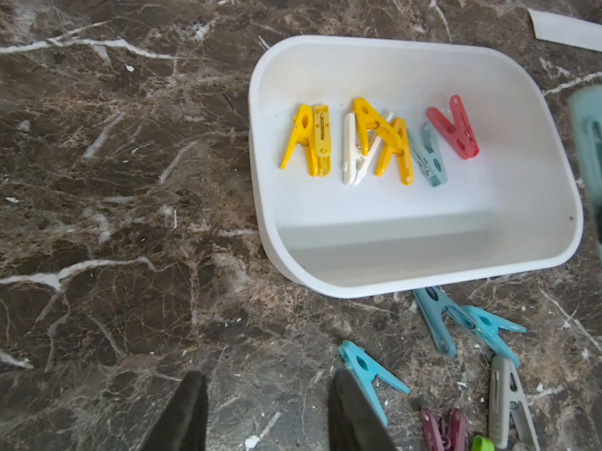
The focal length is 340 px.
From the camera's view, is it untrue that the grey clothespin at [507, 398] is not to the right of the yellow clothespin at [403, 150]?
yes
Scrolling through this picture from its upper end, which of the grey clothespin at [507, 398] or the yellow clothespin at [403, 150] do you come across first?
the yellow clothespin
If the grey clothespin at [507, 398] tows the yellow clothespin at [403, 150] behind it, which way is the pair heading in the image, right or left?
right
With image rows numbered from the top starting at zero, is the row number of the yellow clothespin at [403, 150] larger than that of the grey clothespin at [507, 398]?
no
